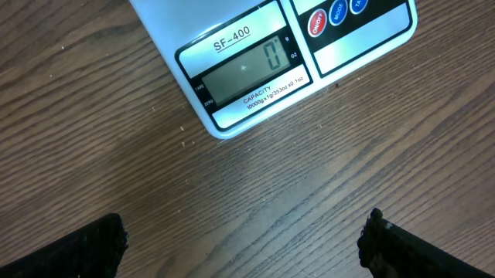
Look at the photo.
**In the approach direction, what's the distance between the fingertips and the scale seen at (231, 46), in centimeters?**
8.3

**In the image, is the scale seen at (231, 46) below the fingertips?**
no

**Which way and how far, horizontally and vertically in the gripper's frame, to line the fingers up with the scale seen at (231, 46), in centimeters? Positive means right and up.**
-0.9, 5.7

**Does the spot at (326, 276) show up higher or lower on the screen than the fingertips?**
lower

